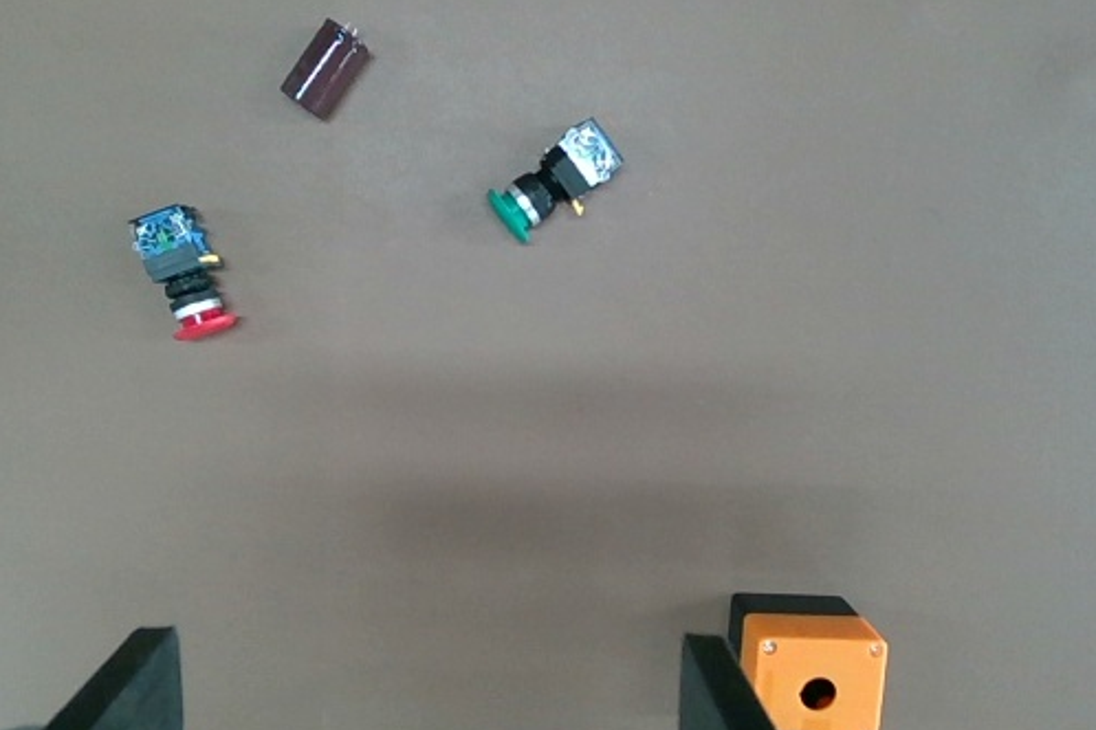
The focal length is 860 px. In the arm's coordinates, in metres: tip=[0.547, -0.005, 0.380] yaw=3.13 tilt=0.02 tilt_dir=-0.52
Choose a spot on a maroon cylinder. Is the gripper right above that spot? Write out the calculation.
Maroon cylinder: pixel (335, 58)
Going straight down, the gripper lands at: (482, 372)
Gap right in the image ≈ -0.082 m
Gap up in the image ≈ 0.190 m
Image right, in the arm's axes = (cos(yaw), sin(yaw)) = (cos(3.13), sin(3.13)) = (-1.000, 0.012)
Image up, in the arm's axes = (-sin(yaw), cos(yaw)) = (-0.012, -1.000)
Move = gap right × image right + gap up × image up = -0.082 × (-1.000, 0.012) + 0.190 × (-0.012, -1.000) = (0.080, -0.191) m
New position = tip + move = (0.547, -0.005) + (0.080, -0.191) = (0.627, -0.196) m
Distance to move = √(0.080² + (-0.191)²) = 0.207 m
Lined up (within 0.02 m)? 0.207 ≥ 0.02, so no
